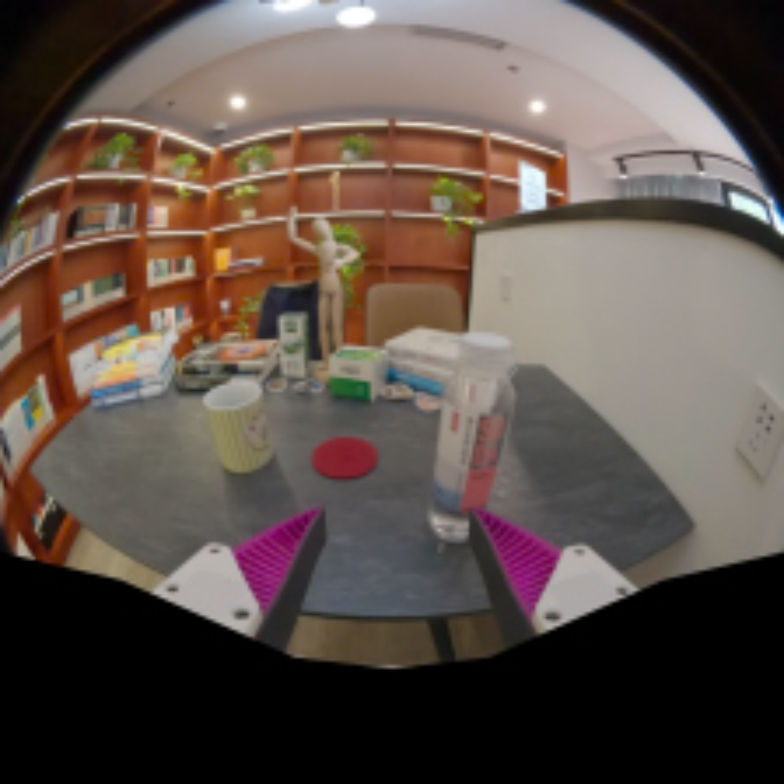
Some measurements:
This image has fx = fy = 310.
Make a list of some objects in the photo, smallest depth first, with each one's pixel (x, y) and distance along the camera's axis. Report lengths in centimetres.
1. clear plastic bottle: [477, 411], 20.6 cm
2. yellow striped cup: [257, 442], 34.4 cm
3. red round coaster: [341, 456], 38.8 cm
4. wooden mannequin figure: [330, 253], 51.5 cm
5. green white box: [355, 372], 51.8 cm
6. green white box: [292, 327], 57.7 cm
7. brown chair: [393, 309], 114.1 cm
8. green potted plant: [253, 159], 175.1 cm
9. green potted plant: [355, 148], 181.6 cm
10. green potted plant: [246, 194], 192.4 cm
11. green potted plant: [449, 197], 197.7 cm
12. green potted plant: [341, 232], 210.4 cm
13. book: [222, 257], 214.6 cm
14. green potted plant: [246, 309], 240.6 cm

